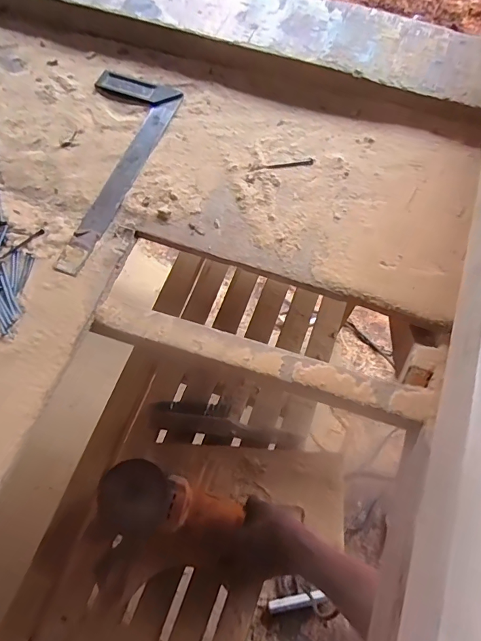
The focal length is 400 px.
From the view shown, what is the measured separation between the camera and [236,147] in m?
0.442

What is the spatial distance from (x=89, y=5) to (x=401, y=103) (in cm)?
39.1

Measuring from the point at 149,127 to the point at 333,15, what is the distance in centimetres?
26.0

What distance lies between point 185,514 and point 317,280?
371 millimetres

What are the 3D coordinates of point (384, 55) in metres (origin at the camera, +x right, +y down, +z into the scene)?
(0.162, -0.299, 0.454)

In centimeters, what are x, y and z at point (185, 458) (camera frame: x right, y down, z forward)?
(-8.5, 21.4, 62.8)

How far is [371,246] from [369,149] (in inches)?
4.96

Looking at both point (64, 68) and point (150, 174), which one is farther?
point (64, 68)

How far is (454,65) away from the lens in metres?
0.453

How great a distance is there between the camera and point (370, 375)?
36.5 centimetres

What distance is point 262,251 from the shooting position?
1.295 feet

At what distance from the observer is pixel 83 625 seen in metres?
0.555

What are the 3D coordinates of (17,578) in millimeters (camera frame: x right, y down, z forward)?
(-300, 347, 543)

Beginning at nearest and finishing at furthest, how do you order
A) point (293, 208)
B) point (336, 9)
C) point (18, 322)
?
point (18, 322) < point (293, 208) < point (336, 9)

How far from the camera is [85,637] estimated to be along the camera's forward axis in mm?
550

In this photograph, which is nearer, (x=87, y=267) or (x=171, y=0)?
(x=87, y=267)

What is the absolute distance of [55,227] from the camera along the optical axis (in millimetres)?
411

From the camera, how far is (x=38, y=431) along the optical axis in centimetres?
64.5

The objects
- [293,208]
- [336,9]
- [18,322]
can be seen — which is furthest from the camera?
[336,9]

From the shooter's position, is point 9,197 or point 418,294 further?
point 9,197

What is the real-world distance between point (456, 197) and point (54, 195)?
41.8 centimetres

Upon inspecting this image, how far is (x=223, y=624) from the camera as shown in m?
0.556

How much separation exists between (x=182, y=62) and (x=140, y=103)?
85 millimetres
